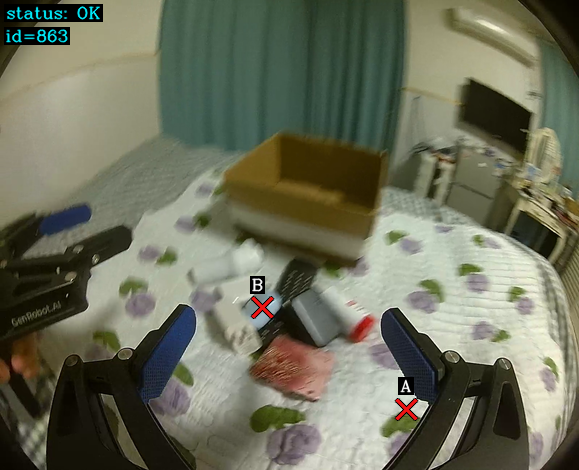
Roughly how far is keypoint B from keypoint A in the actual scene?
8 in.
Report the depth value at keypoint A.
6 in.
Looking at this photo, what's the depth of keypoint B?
10 in.
